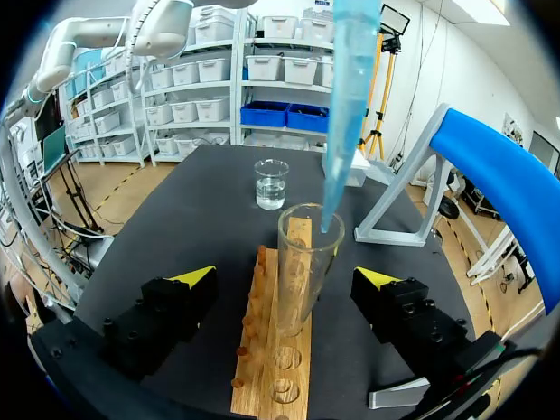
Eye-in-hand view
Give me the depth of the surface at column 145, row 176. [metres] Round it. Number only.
1.86
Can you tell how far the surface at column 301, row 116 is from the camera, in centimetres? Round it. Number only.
148
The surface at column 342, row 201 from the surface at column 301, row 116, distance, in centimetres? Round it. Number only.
132
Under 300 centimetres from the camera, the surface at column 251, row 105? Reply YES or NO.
YES.
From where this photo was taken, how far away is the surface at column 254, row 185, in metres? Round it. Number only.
0.45
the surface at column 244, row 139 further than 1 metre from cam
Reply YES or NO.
YES.
